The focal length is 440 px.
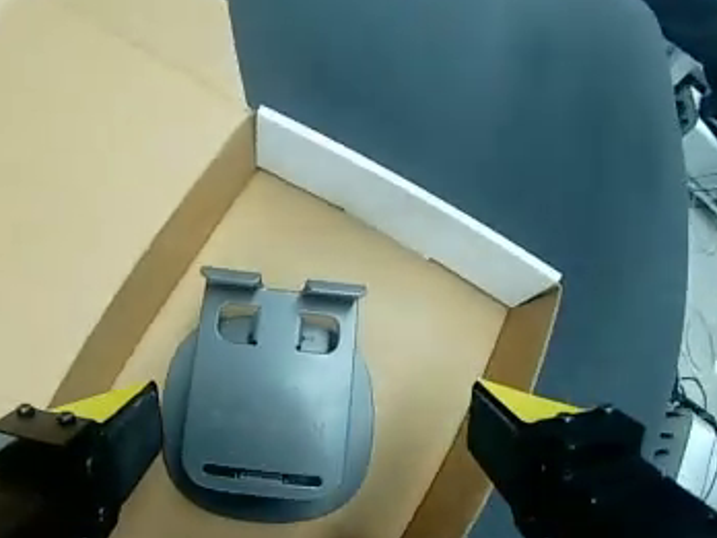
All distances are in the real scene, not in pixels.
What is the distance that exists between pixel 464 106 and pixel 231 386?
7.75 inches

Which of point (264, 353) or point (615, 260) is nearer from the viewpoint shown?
point (264, 353)

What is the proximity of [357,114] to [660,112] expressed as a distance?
27.7 cm

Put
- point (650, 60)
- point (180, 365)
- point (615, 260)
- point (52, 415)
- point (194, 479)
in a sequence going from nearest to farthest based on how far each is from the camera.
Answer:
point (52, 415) < point (194, 479) < point (180, 365) < point (615, 260) < point (650, 60)

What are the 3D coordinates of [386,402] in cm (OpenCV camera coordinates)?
(1.2, 5.6, 17.7)

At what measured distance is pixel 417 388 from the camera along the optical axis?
181mm

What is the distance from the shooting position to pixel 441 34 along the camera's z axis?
0.257 metres

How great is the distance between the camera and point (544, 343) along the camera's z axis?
160 millimetres

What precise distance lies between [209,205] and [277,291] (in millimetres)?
45

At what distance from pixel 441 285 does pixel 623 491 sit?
0.145m

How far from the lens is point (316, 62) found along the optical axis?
22.8cm

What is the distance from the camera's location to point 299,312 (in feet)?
0.557

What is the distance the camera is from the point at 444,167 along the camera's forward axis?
0.221 meters

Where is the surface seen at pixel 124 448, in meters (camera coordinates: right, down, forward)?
(-0.054, 0.044, 0.087)

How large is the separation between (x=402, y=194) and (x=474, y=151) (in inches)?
3.02

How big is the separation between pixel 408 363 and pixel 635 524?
0.138 meters

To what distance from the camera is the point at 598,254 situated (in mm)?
225

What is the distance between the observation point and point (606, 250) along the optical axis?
0.745 feet

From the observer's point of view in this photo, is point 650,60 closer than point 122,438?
No

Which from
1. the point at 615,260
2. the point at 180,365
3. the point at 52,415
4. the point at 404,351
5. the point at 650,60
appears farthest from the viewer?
the point at 650,60

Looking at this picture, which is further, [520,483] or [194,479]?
[194,479]

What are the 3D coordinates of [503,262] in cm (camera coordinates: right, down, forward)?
(6.3, -0.2, 18.2)

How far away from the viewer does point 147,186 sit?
0.459 ft
